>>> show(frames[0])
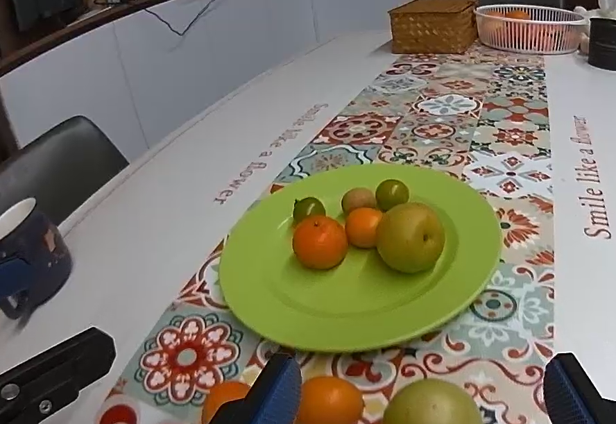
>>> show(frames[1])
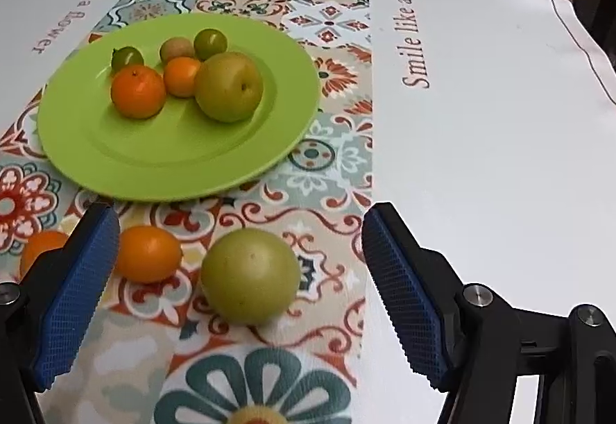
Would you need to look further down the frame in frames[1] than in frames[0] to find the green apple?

No

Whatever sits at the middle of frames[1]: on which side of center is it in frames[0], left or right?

Right

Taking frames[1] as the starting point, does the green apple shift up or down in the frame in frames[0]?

Down

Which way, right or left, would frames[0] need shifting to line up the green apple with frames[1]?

Left

